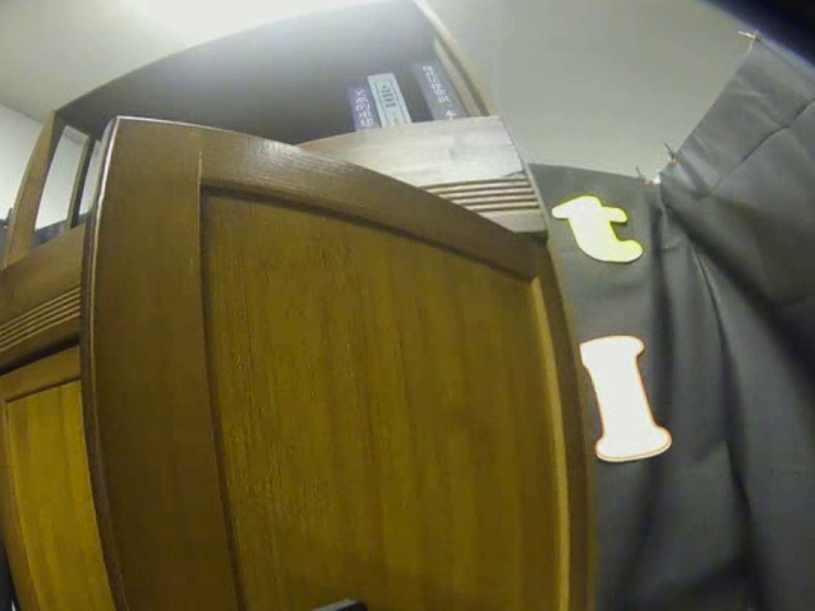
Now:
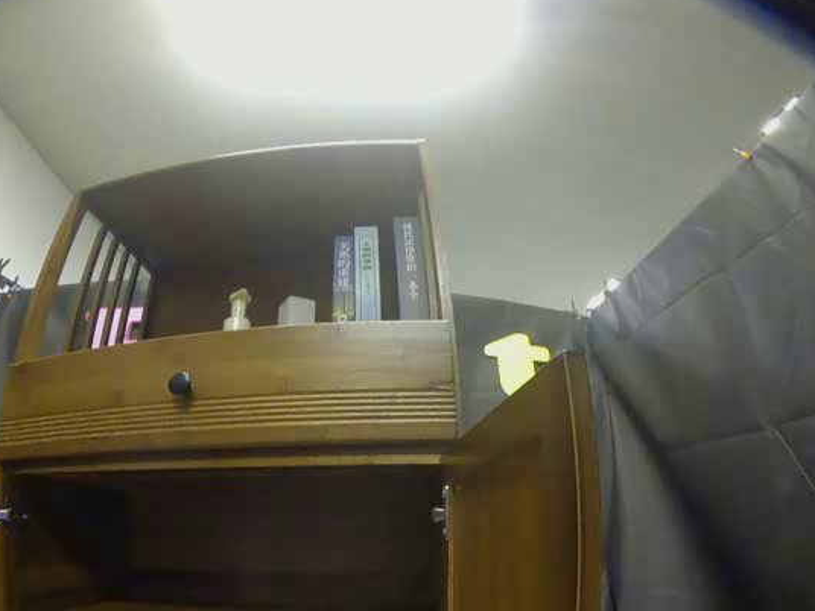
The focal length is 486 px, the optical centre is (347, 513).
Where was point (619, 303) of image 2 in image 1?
[688, 162]
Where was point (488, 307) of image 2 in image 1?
[548, 173]
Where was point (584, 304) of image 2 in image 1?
[650, 170]
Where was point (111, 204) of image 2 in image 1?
[88, 113]
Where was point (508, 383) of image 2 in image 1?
[589, 247]
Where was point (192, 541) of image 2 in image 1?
hidden
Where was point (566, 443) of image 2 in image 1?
moved
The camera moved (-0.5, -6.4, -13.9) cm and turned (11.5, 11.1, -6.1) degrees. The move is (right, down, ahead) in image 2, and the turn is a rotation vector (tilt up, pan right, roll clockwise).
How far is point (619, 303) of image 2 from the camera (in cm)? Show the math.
Match in image 1: (688, 162)
Lens distortion: too large to triangulate
Depth ≈ 114.2 cm
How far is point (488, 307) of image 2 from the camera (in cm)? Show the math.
Match in image 1: (548, 173)
Lens distortion: too large to triangulate
Depth ≈ 146.9 cm
